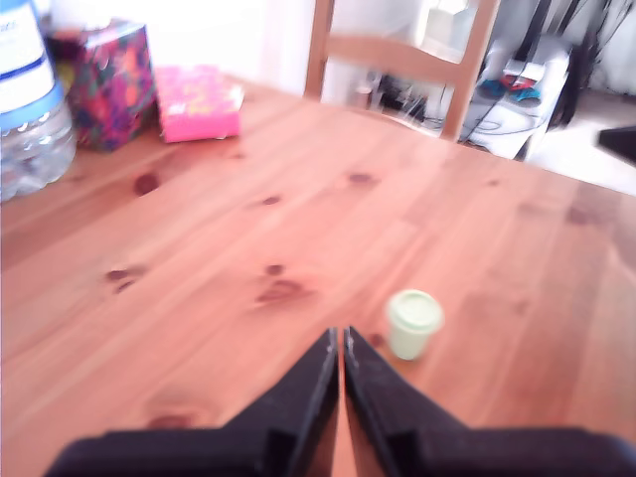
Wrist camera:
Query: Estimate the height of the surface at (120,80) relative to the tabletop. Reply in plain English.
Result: Its height is 3.1 inches.
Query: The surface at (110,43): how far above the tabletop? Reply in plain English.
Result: Its height is 4.7 inches.
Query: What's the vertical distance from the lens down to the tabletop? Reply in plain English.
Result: The camera is at 10.4 inches.
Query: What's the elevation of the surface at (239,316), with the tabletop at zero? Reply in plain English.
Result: It's 0.0 inches up.
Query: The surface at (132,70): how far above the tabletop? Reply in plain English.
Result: It's 3.3 inches up.
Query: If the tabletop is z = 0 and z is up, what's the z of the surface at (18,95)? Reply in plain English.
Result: Its height is 4.0 inches.
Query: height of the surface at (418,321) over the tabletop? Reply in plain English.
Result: It's 1.6 inches up.
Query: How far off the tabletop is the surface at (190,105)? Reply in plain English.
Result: It's 1.7 inches up.
